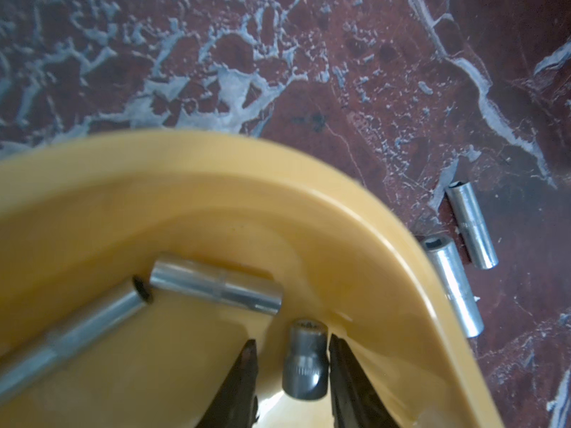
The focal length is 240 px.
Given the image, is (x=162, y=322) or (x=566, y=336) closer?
(x=162, y=322)

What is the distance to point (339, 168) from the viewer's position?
0.114 meters

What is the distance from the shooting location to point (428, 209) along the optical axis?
0.128m

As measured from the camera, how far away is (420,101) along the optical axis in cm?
12.7

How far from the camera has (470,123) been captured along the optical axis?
13.7cm

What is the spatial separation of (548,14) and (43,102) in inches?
11.36

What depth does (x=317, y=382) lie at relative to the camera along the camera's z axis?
0.084 meters

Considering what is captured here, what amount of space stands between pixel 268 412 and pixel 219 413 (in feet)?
0.159

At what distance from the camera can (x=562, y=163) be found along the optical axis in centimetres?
16.1

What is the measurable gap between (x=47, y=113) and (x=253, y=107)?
0.230 feet

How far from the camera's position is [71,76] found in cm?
8.6

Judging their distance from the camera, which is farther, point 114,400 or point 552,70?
point 552,70

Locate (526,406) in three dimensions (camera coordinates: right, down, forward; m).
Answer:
(0.157, 0.117, 0.149)

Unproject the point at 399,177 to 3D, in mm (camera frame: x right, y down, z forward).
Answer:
(60, -18, 123)

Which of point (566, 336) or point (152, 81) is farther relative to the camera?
point (566, 336)

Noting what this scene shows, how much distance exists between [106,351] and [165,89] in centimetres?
9.1

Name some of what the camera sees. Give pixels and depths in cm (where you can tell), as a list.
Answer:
- short socket (303,365): 8.5 cm
- storage box (175,174)

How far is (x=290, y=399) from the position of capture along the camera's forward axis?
10.2 cm
